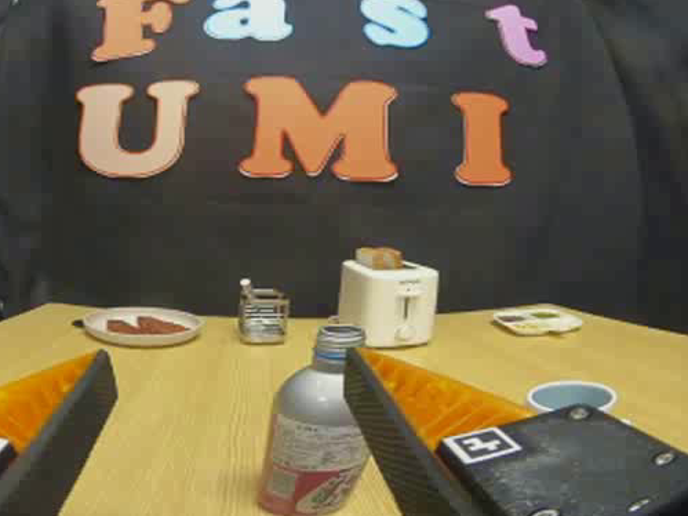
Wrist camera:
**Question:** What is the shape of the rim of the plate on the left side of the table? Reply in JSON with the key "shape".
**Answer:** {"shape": "round"}

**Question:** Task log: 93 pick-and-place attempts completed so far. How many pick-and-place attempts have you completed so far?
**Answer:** You have completed 93 pick-and-place attempts so far.

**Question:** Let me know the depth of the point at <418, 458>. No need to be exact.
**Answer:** In this image, the depth of the point at <418, 458> is roughly 9 cm.

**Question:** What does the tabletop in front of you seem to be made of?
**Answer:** The tabletop seems to be made of light-coloured wood.

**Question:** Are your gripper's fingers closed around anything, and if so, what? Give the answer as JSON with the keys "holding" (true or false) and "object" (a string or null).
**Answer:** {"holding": false, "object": null}

